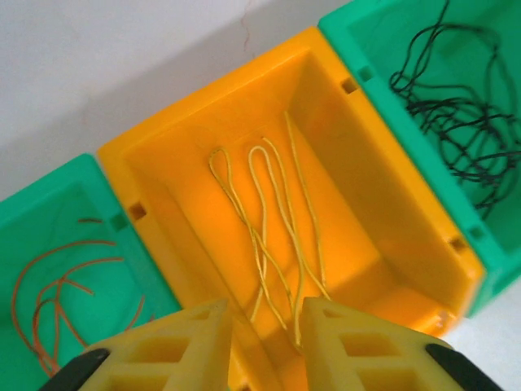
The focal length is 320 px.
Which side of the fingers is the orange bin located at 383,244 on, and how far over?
75 mm to the right to line up with the orange bin located at 383,244.
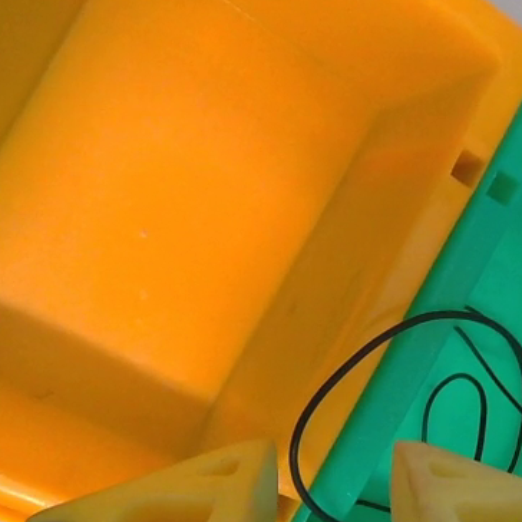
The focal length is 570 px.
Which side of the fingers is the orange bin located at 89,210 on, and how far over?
79 mm to the left to line up with the orange bin located at 89,210.
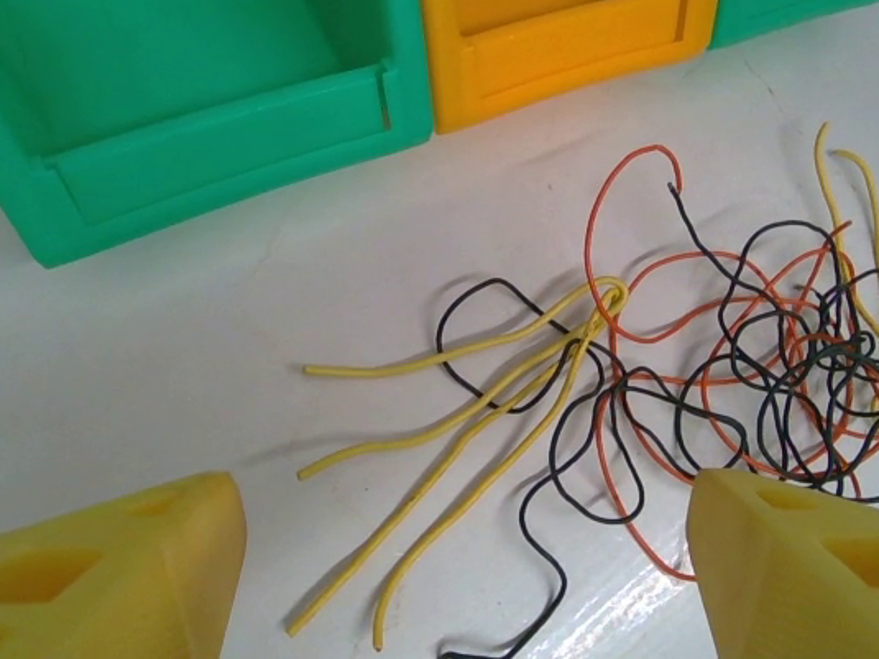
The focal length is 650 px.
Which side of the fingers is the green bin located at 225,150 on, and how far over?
67 mm to the left to line up with the green bin located at 225,150.
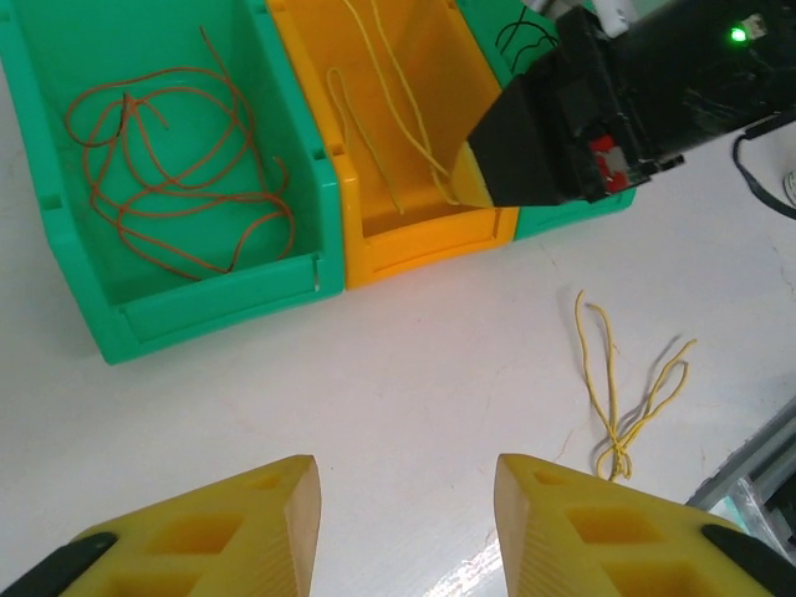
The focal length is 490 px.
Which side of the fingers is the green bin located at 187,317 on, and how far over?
102 mm to the left to line up with the green bin located at 187,317.
